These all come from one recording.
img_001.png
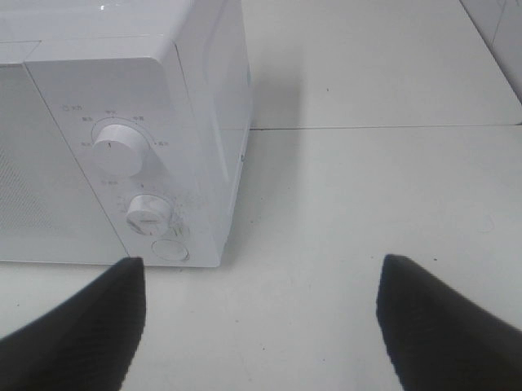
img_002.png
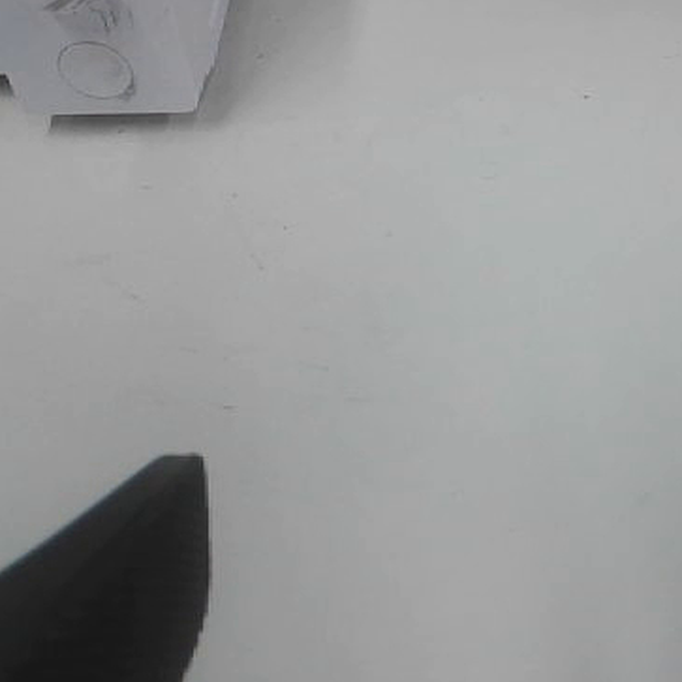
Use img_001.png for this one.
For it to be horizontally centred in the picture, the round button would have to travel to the right.
